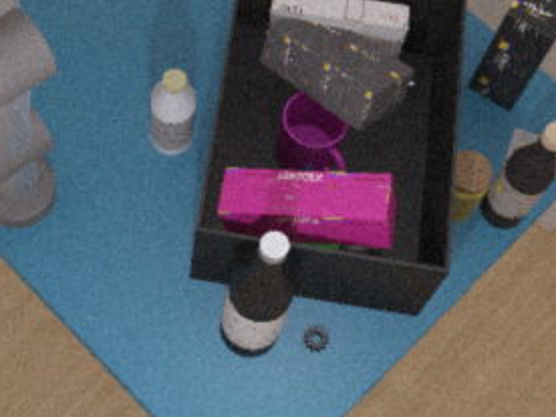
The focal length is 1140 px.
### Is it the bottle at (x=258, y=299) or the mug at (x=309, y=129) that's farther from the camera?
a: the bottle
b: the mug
b

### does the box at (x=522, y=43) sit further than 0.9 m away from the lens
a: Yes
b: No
a

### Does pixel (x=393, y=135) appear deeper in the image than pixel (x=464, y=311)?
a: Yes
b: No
b

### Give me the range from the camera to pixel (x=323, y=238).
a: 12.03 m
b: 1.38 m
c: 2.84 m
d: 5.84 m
b

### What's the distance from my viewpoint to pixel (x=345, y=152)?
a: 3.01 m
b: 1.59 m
b

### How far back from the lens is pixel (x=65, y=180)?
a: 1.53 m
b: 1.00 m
a

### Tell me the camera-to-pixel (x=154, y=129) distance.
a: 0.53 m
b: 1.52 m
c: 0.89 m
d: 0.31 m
b

